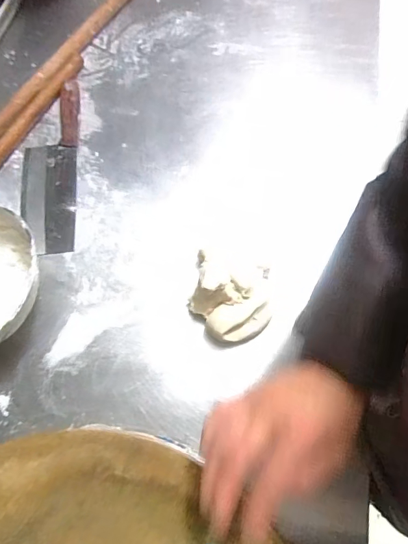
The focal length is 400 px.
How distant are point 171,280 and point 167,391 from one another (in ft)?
0.488

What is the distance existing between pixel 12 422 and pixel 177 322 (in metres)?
0.234

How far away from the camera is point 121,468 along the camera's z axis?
1.229 feet

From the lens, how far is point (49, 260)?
569 millimetres

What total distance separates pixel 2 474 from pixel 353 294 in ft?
1.186

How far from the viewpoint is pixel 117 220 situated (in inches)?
23.45

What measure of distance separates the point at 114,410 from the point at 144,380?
0.051m

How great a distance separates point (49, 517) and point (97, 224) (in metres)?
0.372

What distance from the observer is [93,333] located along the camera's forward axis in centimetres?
53.4

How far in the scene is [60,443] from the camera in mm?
382

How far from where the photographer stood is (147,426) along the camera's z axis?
487 mm

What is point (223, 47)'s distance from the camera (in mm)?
714

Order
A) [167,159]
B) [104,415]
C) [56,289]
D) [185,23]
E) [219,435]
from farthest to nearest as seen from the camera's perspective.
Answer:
[185,23] > [167,159] > [56,289] > [104,415] > [219,435]

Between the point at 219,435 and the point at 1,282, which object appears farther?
the point at 1,282

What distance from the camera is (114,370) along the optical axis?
51.5 centimetres

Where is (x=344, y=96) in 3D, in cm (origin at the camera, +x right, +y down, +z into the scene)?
(23.8, -29.7, 67.7)

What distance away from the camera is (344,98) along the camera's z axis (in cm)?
67.7

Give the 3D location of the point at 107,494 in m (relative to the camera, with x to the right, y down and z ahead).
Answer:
(-0.089, 0.204, 0.368)

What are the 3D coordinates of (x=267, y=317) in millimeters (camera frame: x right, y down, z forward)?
(82, 58, 511)

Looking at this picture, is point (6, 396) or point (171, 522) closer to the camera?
point (171, 522)

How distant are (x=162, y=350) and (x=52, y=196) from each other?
0.287 m

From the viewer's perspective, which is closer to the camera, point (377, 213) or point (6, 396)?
point (377, 213)

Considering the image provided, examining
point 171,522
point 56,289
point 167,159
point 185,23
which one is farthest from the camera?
point 185,23
